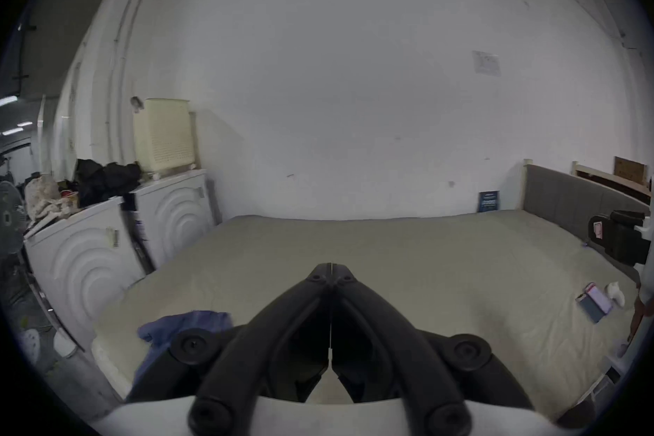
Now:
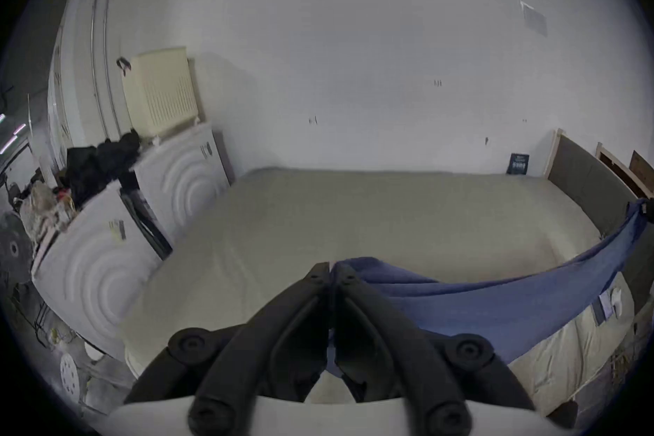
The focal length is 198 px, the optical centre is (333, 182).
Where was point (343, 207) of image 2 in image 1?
[312, 246]
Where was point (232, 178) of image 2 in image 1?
[219, 220]
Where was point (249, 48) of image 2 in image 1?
[242, 108]
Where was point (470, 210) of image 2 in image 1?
[432, 244]
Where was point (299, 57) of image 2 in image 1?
[282, 119]
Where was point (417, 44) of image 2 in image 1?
[378, 104]
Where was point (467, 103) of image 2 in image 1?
[427, 152]
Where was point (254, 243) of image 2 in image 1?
[229, 269]
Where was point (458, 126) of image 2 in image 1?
[421, 173]
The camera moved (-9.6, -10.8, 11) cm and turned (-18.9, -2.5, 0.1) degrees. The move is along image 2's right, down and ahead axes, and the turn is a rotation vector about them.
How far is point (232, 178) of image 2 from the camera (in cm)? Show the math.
In image 1: (219, 220)
Lens distortion: too large to triangulate
Estimated depth: about 130.6 cm
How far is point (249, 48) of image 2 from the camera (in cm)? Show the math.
In image 1: (242, 108)
Lens distortion: too large to triangulate
Estimated depth: about 83.1 cm
